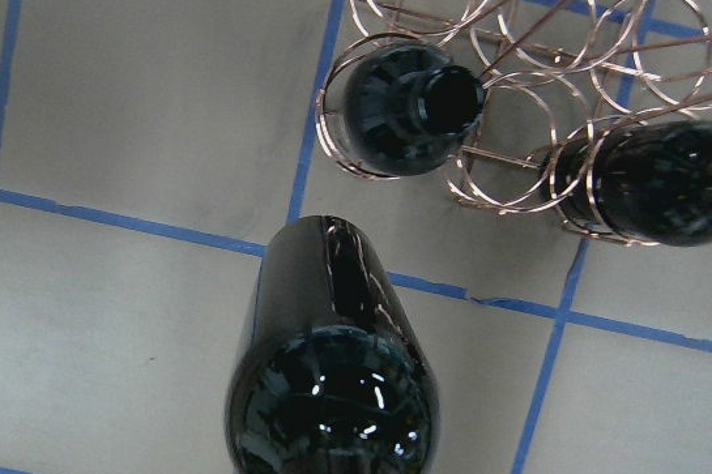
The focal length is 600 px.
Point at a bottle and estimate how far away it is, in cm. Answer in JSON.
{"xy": [412, 103], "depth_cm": 23.7}
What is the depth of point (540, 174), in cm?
47.5
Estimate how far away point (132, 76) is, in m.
0.470
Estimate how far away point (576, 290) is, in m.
0.502
